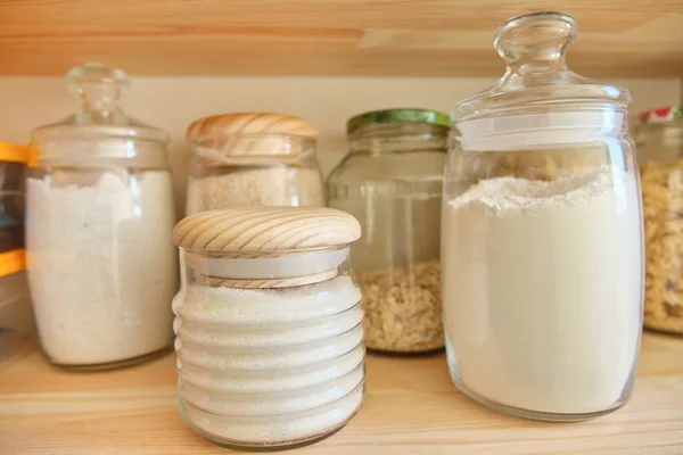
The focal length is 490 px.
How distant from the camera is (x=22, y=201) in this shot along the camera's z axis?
0.57 meters

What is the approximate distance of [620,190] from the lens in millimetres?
386

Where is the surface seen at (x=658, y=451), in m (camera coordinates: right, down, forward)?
(0.23, 0.16, 0.35)

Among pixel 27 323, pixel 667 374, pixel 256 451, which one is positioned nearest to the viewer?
pixel 256 451

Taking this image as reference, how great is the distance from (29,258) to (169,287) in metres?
0.15

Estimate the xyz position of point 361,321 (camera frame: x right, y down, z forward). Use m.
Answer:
(0.02, 0.08, 0.42)

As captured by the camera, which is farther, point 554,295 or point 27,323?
point 27,323

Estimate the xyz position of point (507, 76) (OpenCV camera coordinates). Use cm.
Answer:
(15, -13, 44)

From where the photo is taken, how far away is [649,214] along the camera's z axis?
60cm

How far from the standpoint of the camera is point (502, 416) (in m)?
0.41

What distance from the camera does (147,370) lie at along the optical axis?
52cm

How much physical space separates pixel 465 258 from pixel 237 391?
22 cm

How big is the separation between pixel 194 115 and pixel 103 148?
192 mm

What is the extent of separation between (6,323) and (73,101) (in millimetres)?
304

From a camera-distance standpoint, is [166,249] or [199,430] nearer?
[199,430]

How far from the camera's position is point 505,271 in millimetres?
390

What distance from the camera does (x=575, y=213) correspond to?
0.37 metres

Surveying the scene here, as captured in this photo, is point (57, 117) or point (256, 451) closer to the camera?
point (256, 451)

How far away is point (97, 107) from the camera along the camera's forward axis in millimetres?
546

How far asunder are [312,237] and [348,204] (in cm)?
23

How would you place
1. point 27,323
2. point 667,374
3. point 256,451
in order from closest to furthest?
1. point 256,451
2. point 667,374
3. point 27,323

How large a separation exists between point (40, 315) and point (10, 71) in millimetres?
345

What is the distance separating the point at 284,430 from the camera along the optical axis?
0.36 m
